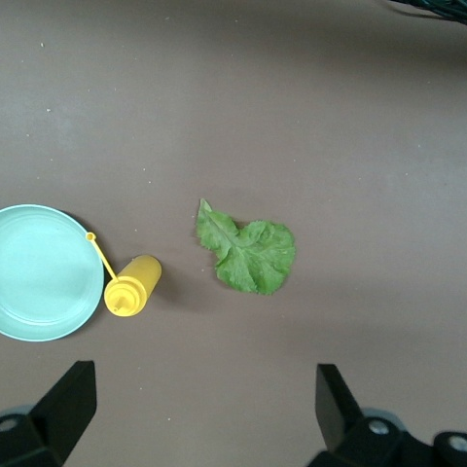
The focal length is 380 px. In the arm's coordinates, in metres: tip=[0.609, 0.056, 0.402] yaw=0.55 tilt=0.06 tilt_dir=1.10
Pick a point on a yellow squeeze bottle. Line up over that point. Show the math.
Yellow squeeze bottle: at (128, 289)
Spot straight below the gripper: (211, 252)
Gap right in the picture ≈ -0.091 m
Gap up in the picture ≈ -0.020 m
Picture right, in the arm's axes = (cos(yaw), sin(yaw)) = (cos(0.55), sin(0.55)) = (0.853, 0.523)
Picture up, in the arm's axes = (-sin(yaw), cos(yaw)) = (-0.523, 0.853)
Move = gap right × picture right + gap up × picture up = -0.091 × (0.853, 0.523) + (-0.020) × (-0.523, 0.853) = (-0.067, -0.065) m
New position = tip + move = (0.609, 0.056) + (-0.067, -0.065) = (0.542, -0.009) m
Distance to move = √((-0.067)² + (-0.065)²) = 0.093 m
Lined up before the move (within 0.02 m)? 0.093 ≥ 0.02, so no
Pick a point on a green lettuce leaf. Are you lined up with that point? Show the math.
Green lettuce leaf: at (256, 253)
Spot straight below the gripper: (211, 252)
Gap right in the picture ≈ 0.066 m
Gap up in the picture ≈ -0.003 m
Picture right, in the arm's axes = (cos(yaw), sin(yaw)) = (cos(0.55), sin(0.55)) = (0.853, 0.523)
Picture up, in the arm's axes = (-sin(yaw), cos(yaw)) = (-0.523, 0.853)
Move = gap right × picture right + gap up × picture up = 0.066 × (0.853, 0.523) + (-0.003) × (-0.523, 0.853) = (0.058, 0.032) m
New position = tip + move = (0.609, 0.056) + (0.058, 0.032) = (0.667, 0.088) m
Distance to move = √(0.058² + 0.032²) = 0.066 m
Lined up (within 0.02 m)? 0.066 ≥ 0.02, so no
